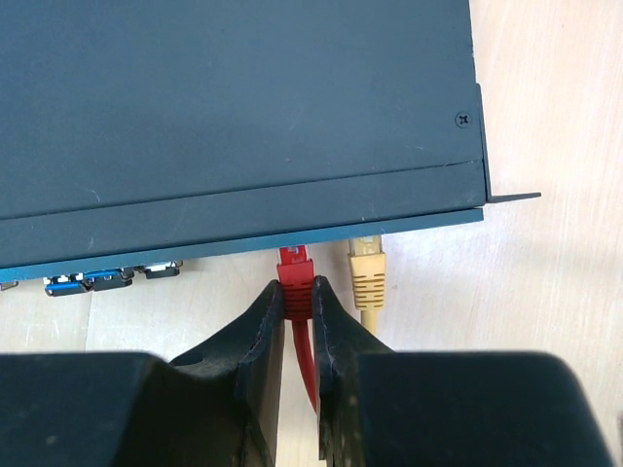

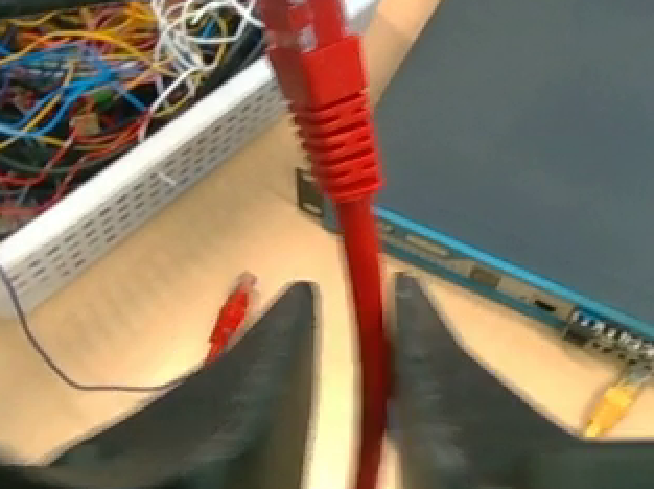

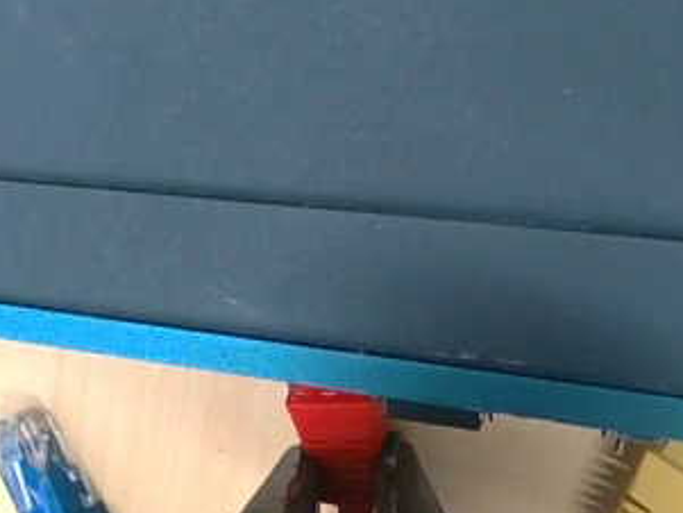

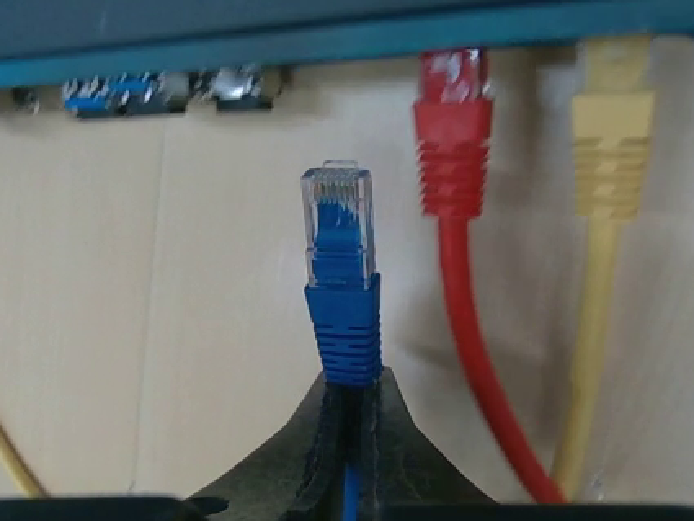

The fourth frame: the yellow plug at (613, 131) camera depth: 103 millimetres.
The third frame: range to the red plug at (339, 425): 131 millimetres.
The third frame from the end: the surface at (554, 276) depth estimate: 420 millimetres.
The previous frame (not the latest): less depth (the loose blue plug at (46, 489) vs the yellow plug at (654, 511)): The yellow plug.
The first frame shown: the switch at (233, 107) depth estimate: 124 millimetres.
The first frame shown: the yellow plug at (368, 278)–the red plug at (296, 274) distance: 28 millimetres.
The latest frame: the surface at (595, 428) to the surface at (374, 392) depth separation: 23 millimetres.
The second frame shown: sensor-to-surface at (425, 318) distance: 119 millimetres.
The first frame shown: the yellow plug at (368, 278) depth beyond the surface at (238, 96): 22 millimetres.
